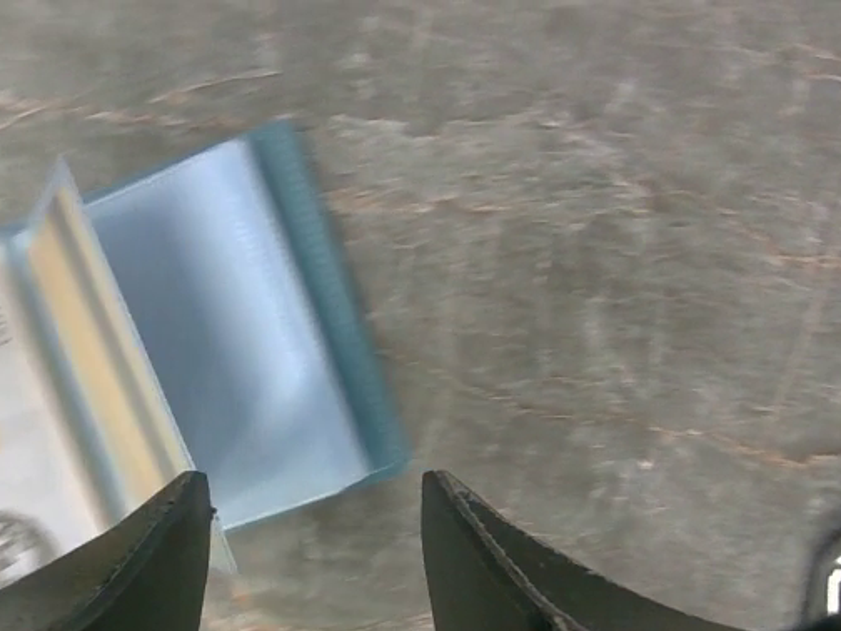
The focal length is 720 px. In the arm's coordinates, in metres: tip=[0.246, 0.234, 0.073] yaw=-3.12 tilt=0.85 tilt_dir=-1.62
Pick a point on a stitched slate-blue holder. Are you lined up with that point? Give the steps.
Stitched slate-blue holder: pixel (214, 232)
Going straight down, the gripper lands at: (303, 455)
Error right in the image ≈ -0.025 m
Error up in the image ≈ 0.064 m
Image right, in the arm's axes = (cos(yaw), sin(yaw)) = (cos(-3.12), sin(-3.12)) = (-1.000, -0.022)
Image up, in the arm's axes = (-sin(yaw), cos(yaw)) = (0.022, -1.000)
Move = error right * image right + error up * image up = -0.025 * (-1.000, -0.022) + 0.064 * (0.022, -1.000) = (0.026, -0.063) m
New position = tip + move = (0.246, 0.234) + (0.026, -0.063) = (0.272, 0.171) m
Length of the move = sqrt(0.026^2 + (-0.063)^2) = 0.068 m
Lined up (within 0.02 m)? 0.068 >= 0.02, so no
